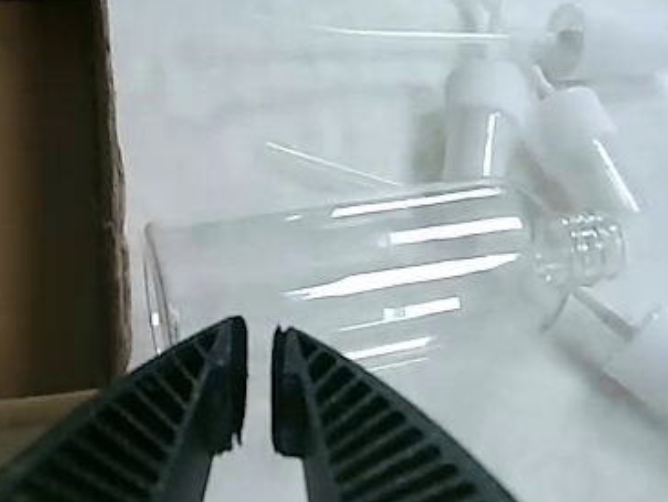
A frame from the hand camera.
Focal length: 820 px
**What is the range offset of the spot at pixel (364,15) behind the spot at pixel (568,336), in millimetres?**
The depth of the spot at pixel (364,15) minus the depth of the spot at pixel (568,336) comes out to 45 mm.

**Please tell me whether the spot at pixel (517,316) or the spot at pixel (194,373) is farther from the camera.**
Given the spot at pixel (517,316) and the spot at pixel (194,373), the farther one from the lens is the spot at pixel (517,316).

**How far off is the spot at pixel (83,115) from whoever took this picture, in millimetres?**
The spot at pixel (83,115) appears at a camera distance of 224 mm.

**what is the distance from camera to the spot at pixel (592,24) minus the distance to the spot at pixel (453,229)
In millimetres, please.**
Depth-wise, the spot at pixel (592,24) exceeds the spot at pixel (453,229) by 37 mm.

**What's the as-the-crow-flies distance from the spot at pixel (364,15) to the spot at pixel (453,229), in millimetres?**
The distance separating the spot at pixel (364,15) and the spot at pixel (453,229) is roughly 83 mm.

